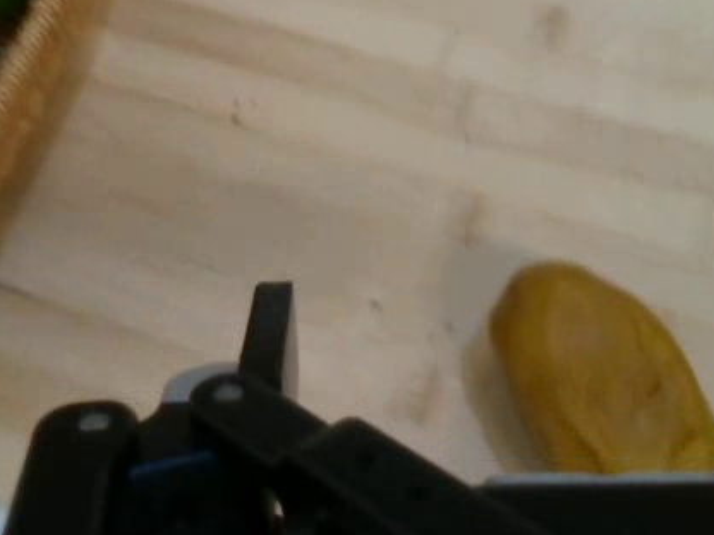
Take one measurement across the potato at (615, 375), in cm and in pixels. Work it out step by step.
Physical span ≈ 5.4 cm
Edge pixels: (524, 420), (678, 346)
Apparent span = √((678 - 524)² + (420 - 346)²) = 171 px
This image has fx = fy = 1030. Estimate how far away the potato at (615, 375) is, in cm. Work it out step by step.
Distance from the camera = focal length × physical span / apparent span = 1030 × 5.4 / 171 = 32.5 cm
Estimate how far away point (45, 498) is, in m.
0.106
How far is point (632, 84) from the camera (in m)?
0.427
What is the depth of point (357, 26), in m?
0.447
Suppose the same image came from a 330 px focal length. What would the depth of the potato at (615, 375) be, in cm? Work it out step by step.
Distance from the camera = focal length × physical span / apparent span = 330 × 5.4 / 171 = 10.4 cm
